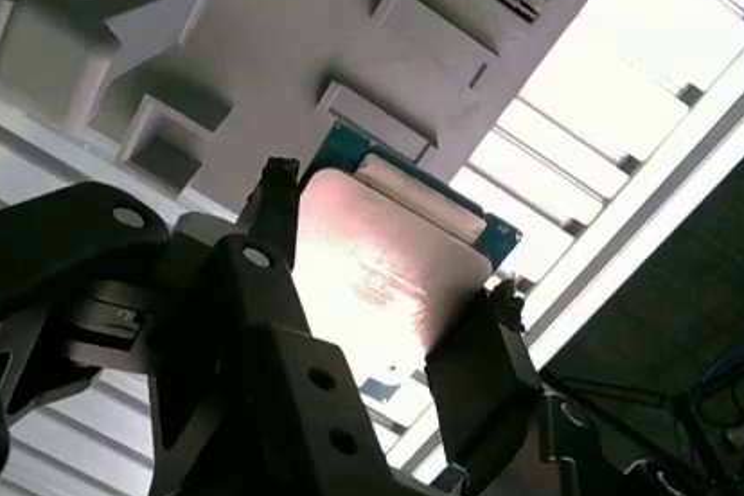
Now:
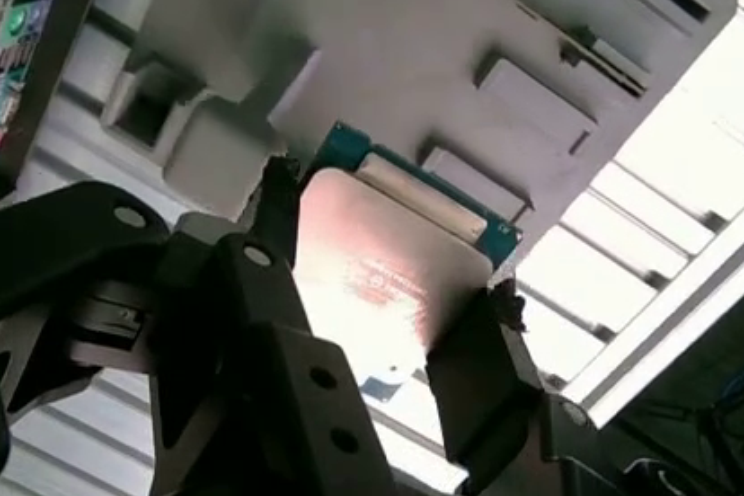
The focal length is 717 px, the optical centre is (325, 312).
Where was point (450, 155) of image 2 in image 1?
[351, 93]
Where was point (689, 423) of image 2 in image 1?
[665, 409]
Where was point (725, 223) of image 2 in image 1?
[639, 165]
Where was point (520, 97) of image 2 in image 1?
[415, 27]
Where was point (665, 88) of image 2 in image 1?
[567, 18]
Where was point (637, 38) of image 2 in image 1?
out of view
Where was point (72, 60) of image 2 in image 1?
out of view
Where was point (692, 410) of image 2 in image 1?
[667, 396]
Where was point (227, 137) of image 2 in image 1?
[48, 31]
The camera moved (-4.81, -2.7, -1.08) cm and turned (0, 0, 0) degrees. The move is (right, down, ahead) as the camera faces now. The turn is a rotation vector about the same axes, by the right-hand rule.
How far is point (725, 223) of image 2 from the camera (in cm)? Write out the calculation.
Same point in image 1: (639, 165)
Lens distortion: small
With the camera's turn undone = (639, 165) rotated by (0, 0, 0) degrees = (639, 165)
Disparity in x = 639 - 725 = -86 px
Pixels from centre = 639 - 325 = 314 px
Depth = (focal length * move right - pixels from centre * move ahead) / disparity = (717 * (-4.81) - 314 * (-1.08)) / (-86) = (-3448.77 - (-339.12)) / (-86) = -3109.65 / (-86) = 36.2 cm
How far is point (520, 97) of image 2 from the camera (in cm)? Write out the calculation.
Same point in image 1: (415, 27)
Lens distortion: small
With the camera's turn undone = (415, 27) rotated by (0, 0, 0) degrees = (415, 27)
Disparity in x = 415 - 520 = -105 px
Pixels from centre = 415 - 325 = 90 px
Depth = (focal length * move right - pixels from centre * move ahead) / disparity = (717 * (-4.81) - 90 * (-1.08)) / (-105) = (-3448.77 - (-97.2)) / (-105) = -3351.57 / (-105) = 31.9 cm
